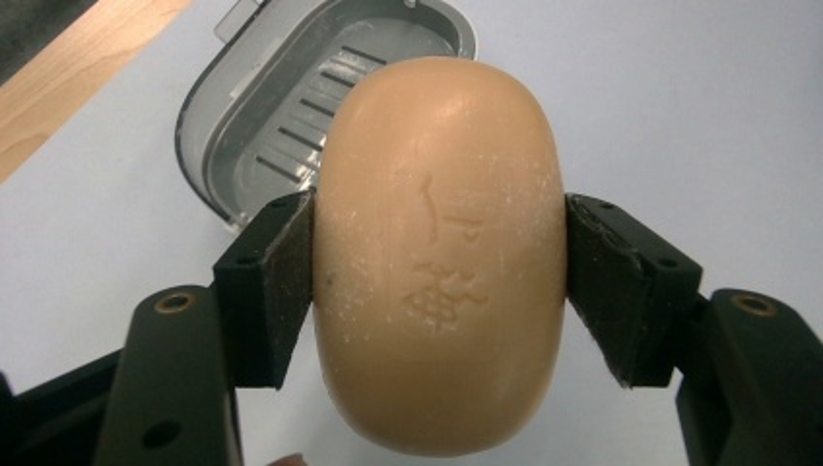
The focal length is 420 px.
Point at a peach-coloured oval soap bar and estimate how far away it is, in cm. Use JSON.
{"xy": [441, 210], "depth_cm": 8.0}
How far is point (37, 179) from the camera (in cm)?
20.9
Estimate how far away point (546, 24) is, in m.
0.234
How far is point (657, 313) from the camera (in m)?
0.072
